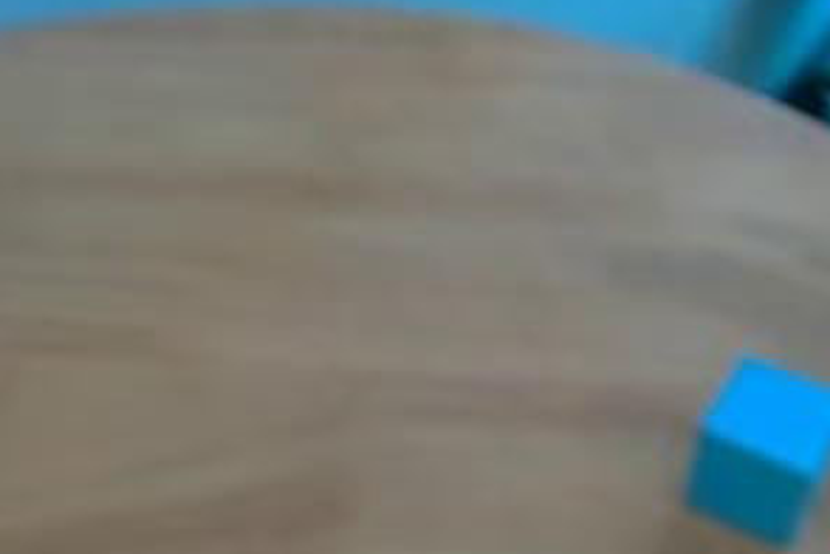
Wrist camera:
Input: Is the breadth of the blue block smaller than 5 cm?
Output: Yes
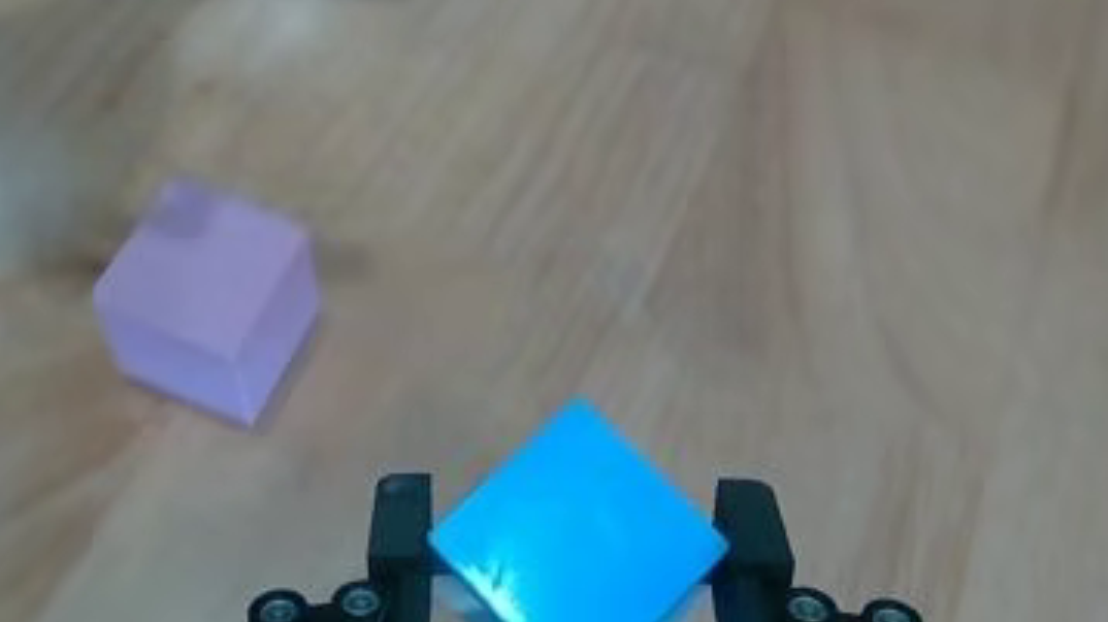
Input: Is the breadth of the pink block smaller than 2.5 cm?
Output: No
